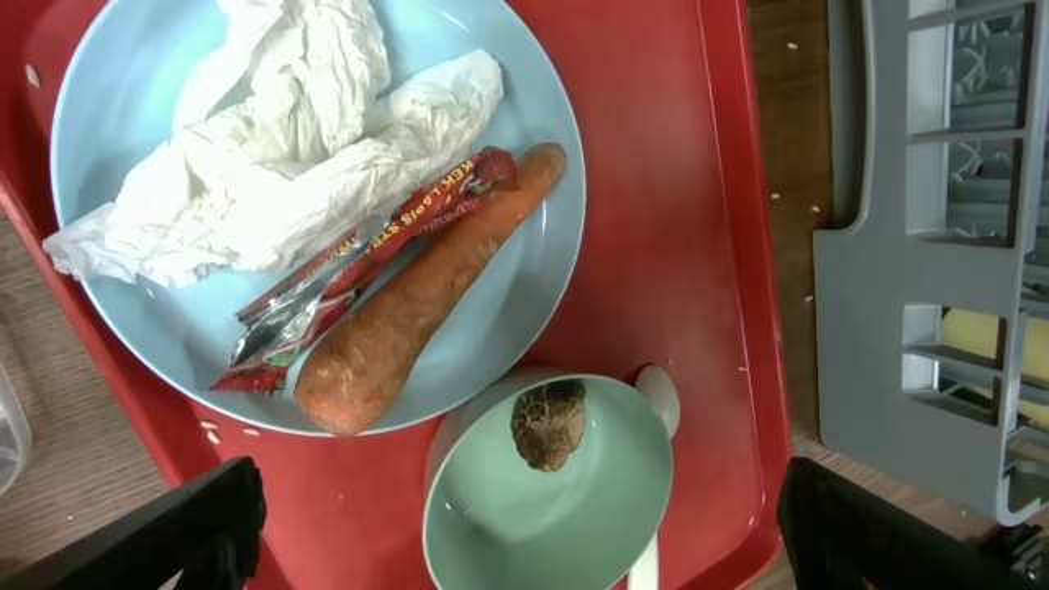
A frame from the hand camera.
1. Tap the small brown food scrap seen at (548,420) on its left side, camera view. Does the small brown food scrap seen at (548,420) end up closer or farther, relative to the white tissue seen at (274,171)?
farther
2. If you counted objects on each side of the photo's vertical midline, which side's count, right or left, would include the carrot seen at (358,366)?
left
3. Is the white tissue seen at (274,171) the wrong answer to 'which is more to the left in this image, the white tissue seen at (274,171) or the small brown food scrap seen at (548,420)?'
no
4. If your eyes travel up the frame, which of the carrot seen at (358,366) or the red snack wrapper seen at (456,195) is the final one they meet?
the red snack wrapper
